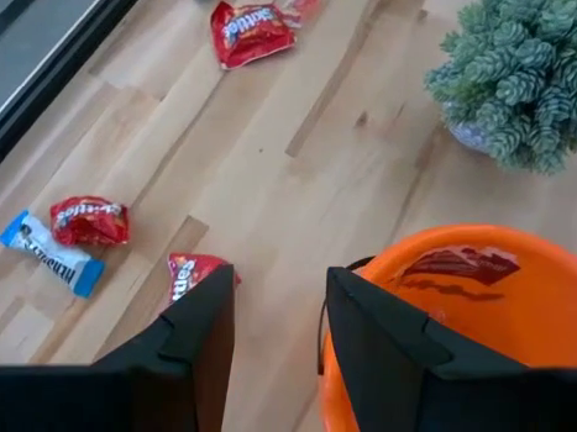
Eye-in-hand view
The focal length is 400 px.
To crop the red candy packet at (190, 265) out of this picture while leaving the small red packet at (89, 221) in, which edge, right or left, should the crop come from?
right

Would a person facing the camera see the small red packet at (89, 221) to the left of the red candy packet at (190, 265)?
no

